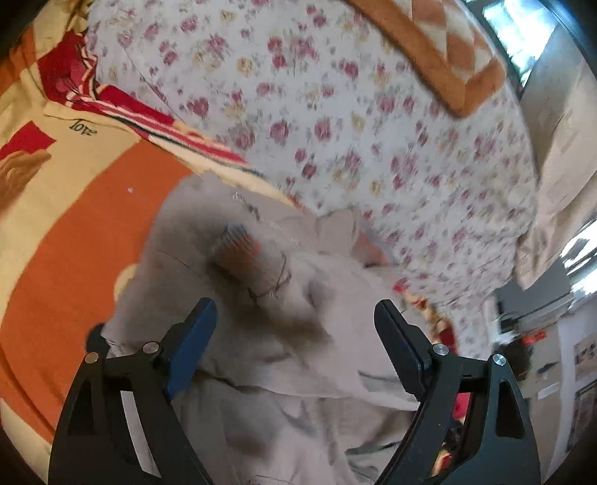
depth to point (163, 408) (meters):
0.046
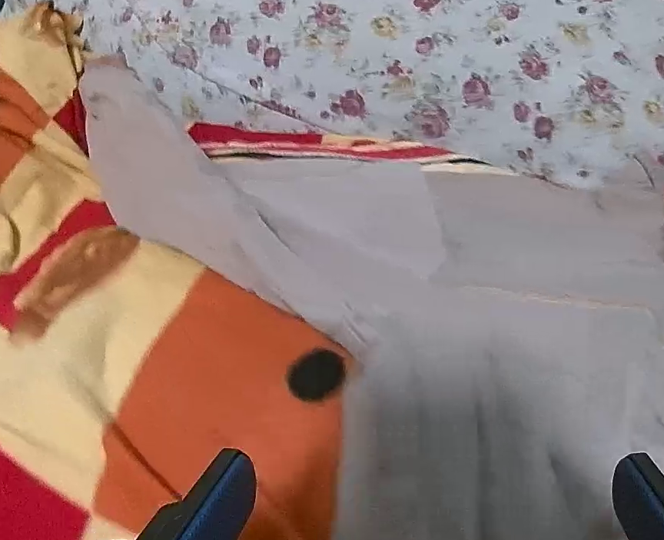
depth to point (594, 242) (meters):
0.307
